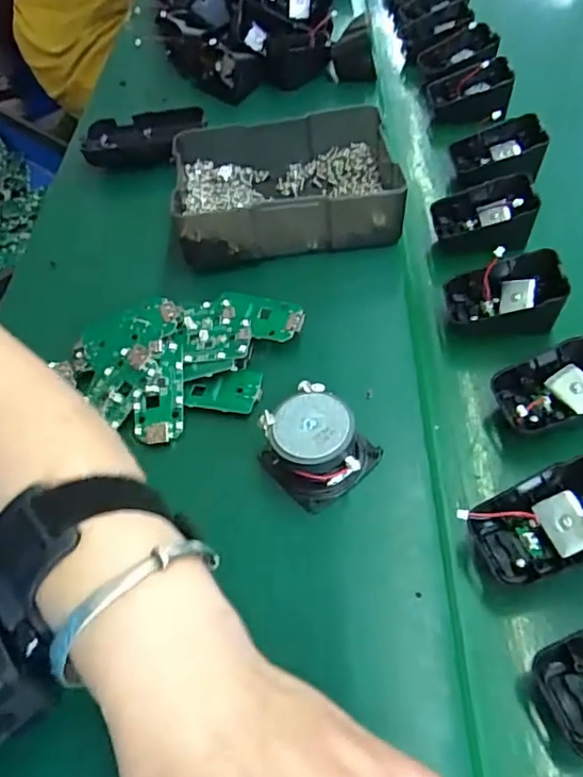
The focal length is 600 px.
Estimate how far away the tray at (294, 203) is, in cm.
45.5
